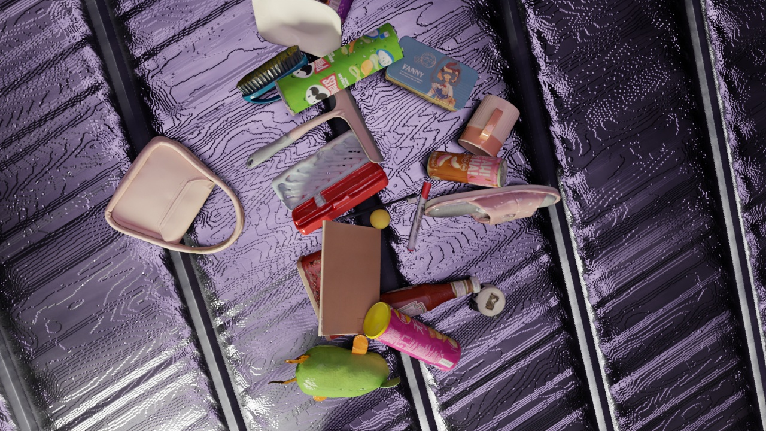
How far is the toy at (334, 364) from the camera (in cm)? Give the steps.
Edge pixels: (268, 383), (378, 354)
Actual size across the line of sight ~ 22.4 cm
Apparent size = sqrt((378 - 268)**2 + (383 - 354)**2) = 114 px
Focal length ~ 550 px
Depth = focal length * actual size / apparent size = 550 * 22.4 / 114 = 108.1 cm
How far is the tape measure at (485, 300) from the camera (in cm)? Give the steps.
Edge pixels: (473, 294), (503, 309)
Actual size across the line of sight ~ 7.0 cm
Apparent size = sqrt((503 - 473)**2 + (309 - 294)**2) = 34 px
Depth = focal length * actual size / apparent size = 550 * 7.0 / 34 = 113.2 cm
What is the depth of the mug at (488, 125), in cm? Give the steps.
Edge pixels: (505, 99), (473, 153)
Actual size across the line of sight ~ 12.2 cm
Apparent size = sqrt((505 - 473)**2 + (153 - 99)**2) = 63 px
Depth = focal length * actual size / apparent size = 550 * 12.2 / 63 = 106.5 cm
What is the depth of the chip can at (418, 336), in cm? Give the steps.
Edge pixels: (365, 315), (458, 361)
Actual size across the line of sight ~ 20.5 cm
Apparent size = sqrt((458 - 365)**2 + (361 - 315)**2) = 104 px
Depth = focal length * actual size / apparent size = 550 * 20.5 / 104 = 108.4 cm
